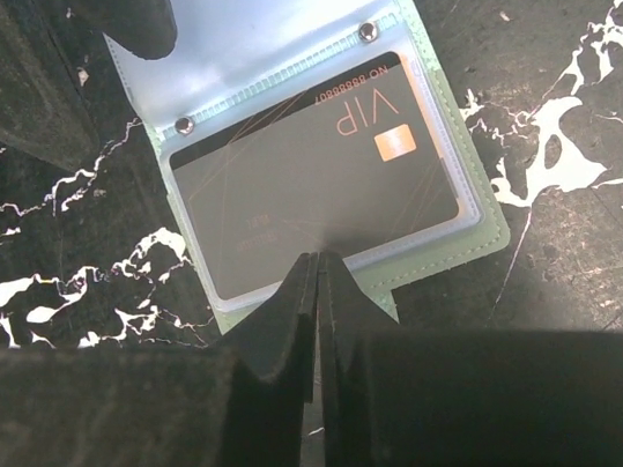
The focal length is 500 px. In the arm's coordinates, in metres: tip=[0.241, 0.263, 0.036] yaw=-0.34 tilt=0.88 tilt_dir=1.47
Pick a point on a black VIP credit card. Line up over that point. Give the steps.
Black VIP credit card: at (314, 178)
Where the gripper would land: (336, 252)
Gap right in the picture ≈ -0.004 m
Gap up in the picture ≈ 0.025 m
Picture right, in the arm's axes = (cos(yaw), sin(yaw)) = (cos(-0.34), sin(-0.34)) = (0.943, -0.333)
Picture up, in the arm's axes = (-sin(yaw), cos(yaw)) = (0.333, 0.943)
Move = gap right × picture right + gap up × picture up = -0.004 × (0.943, -0.333) + 0.025 × (0.333, 0.943) = (0.005, 0.025) m
Goal = tip + move = (0.241, 0.263) + (0.005, 0.025) = (0.246, 0.288) m
Distance to move = √(0.005² + 0.025²) = 0.025 m
Lined up before the move (within 0.02 m)? 0.025 ≥ 0.02, so no
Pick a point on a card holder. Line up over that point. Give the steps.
Card holder: at (294, 105)
Where the gripper would land: (336, 252)
Gap right in the picture ≈ -0.011 m
Gap up in the picture ≈ 0.048 m
Picture right, in the arm's axes = (cos(yaw), sin(yaw)) = (cos(-0.34), sin(-0.34)) = (0.943, -0.333)
Picture up, in the arm's axes = (-sin(yaw), cos(yaw)) = (0.333, 0.943)
Move = gap right × picture right + gap up × picture up = -0.011 × (0.943, -0.333) + 0.048 × (0.333, 0.943) = (0.006, 0.049) m
Goal = tip + move = (0.241, 0.263) + (0.006, 0.049) = (0.247, 0.312) m
Distance to move = √(0.006² + 0.049²) = 0.049 m
Lined up before the move (within 0.02 m)? 0.049 ≥ 0.02, so no
